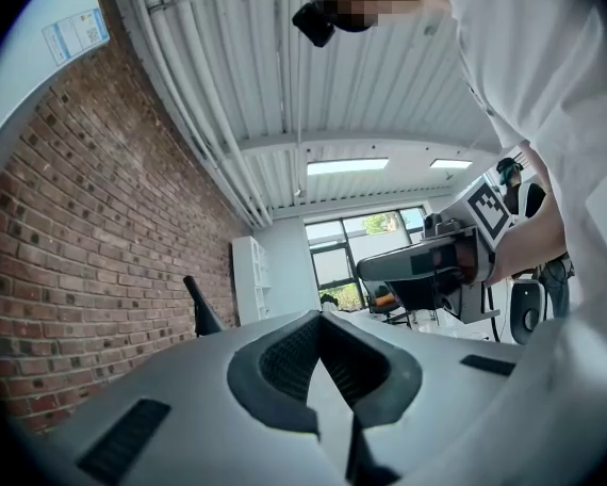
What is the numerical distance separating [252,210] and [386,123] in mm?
2537

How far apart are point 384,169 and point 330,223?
1819 millimetres

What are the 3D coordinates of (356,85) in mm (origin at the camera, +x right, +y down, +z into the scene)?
(549, -1725, 1232)

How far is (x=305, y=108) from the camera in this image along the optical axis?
1477 mm

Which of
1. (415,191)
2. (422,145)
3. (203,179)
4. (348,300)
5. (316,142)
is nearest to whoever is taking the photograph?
(203,179)

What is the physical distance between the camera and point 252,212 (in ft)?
9.131

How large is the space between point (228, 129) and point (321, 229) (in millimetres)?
3061

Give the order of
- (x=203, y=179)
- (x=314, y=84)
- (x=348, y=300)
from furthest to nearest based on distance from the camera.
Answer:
(x=348, y=300)
(x=203, y=179)
(x=314, y=84)

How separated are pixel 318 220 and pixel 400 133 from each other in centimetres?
257.6

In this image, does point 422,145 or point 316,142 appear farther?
point 422,145

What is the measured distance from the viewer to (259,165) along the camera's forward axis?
2.257 metres

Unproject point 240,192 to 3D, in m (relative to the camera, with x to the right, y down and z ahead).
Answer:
(-0.911, -0.709, 2.151)

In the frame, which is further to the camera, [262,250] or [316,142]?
[262,250]

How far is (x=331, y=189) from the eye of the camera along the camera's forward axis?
10.822 ft

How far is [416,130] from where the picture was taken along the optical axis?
1.871 meters

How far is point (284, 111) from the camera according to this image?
4.861 ft

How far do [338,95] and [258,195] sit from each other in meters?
1.735

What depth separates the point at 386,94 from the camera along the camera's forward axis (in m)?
1.321

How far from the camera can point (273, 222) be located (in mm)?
3682

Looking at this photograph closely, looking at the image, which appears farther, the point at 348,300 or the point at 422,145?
the point at 348,300

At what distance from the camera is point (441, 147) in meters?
1.989

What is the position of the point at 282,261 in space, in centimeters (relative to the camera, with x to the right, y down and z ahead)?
(-44.3, 39.8, 340.9)

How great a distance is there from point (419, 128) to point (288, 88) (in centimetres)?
214.3
